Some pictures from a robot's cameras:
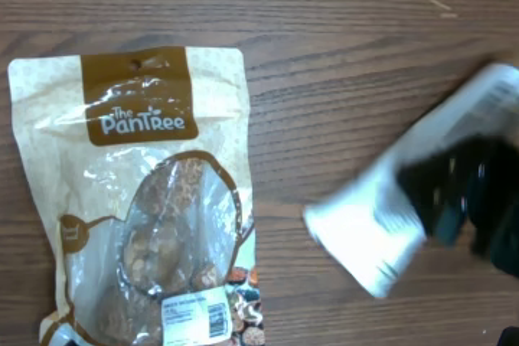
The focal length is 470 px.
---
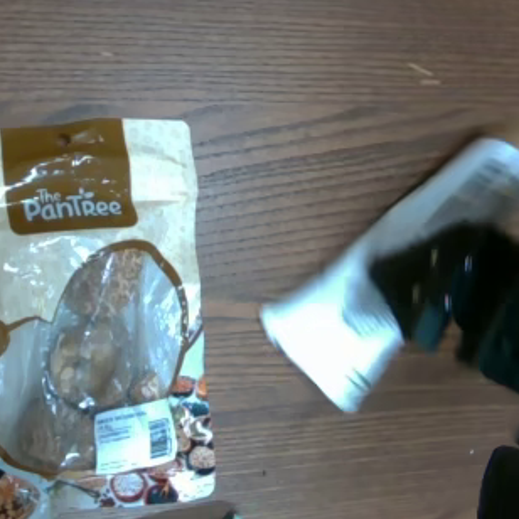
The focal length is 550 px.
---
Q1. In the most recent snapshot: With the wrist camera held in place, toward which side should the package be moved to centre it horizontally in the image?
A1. Right

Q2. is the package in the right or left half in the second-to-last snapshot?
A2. Left

